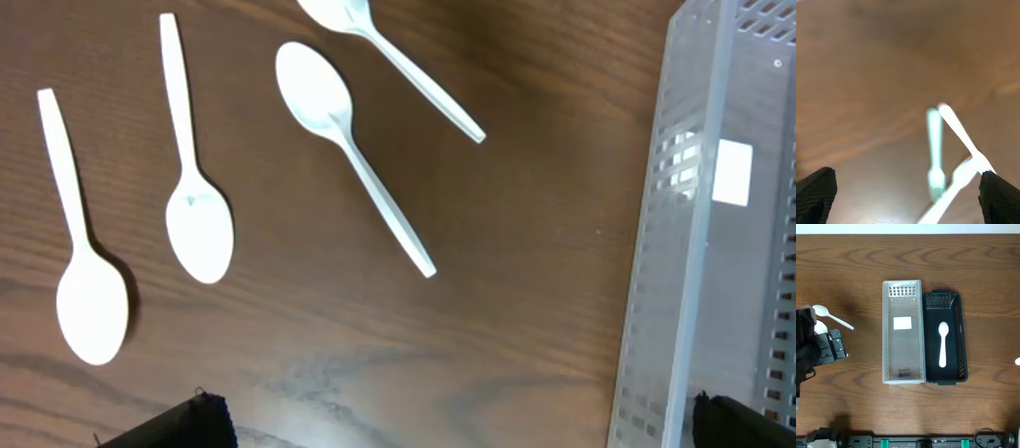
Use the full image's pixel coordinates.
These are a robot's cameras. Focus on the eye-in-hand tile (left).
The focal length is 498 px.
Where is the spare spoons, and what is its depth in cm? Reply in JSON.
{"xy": [194, 200], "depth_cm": 30.1}
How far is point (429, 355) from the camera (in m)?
0.317
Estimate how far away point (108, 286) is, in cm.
29.1
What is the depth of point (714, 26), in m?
0.275
